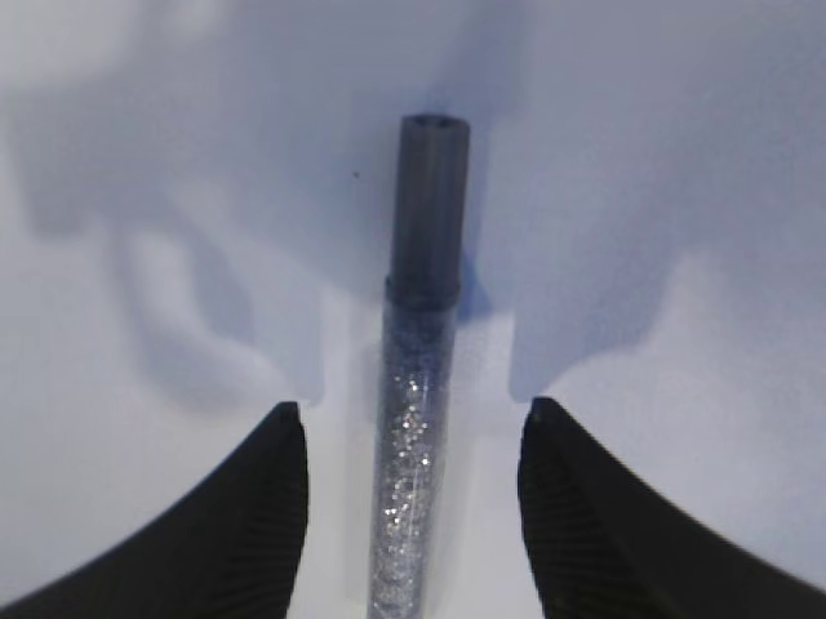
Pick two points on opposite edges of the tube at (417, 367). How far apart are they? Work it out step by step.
True size ≈ 1.4 cm
Edges: (382, 365), (450, 369)
Size in the image = √((450 - 382)² + (369 - 365)²) = 68 px
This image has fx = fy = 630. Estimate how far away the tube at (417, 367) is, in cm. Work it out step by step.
Distance from the camera = focal length × true size / size in the image = 630 × 1.4 / 68 = 13.0 cm
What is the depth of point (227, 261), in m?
0.13
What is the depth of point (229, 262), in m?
0.13
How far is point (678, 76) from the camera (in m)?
0.11
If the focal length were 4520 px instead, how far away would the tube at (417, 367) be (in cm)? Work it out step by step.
Distance from the camera = focal length × true size / size in the image = 4520 × 1.4 / 68 = 93.1 cm
